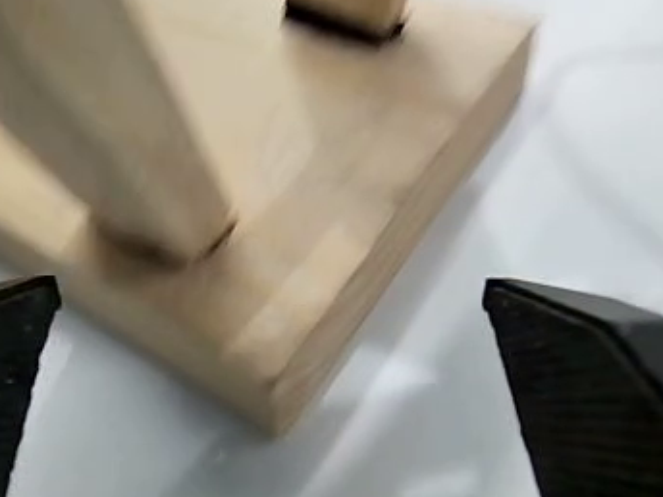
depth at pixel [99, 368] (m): 0.149
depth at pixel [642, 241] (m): 0.163
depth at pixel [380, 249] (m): 0.140
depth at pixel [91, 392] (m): 0.145
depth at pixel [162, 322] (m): 0.129
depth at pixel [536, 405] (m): 0.087
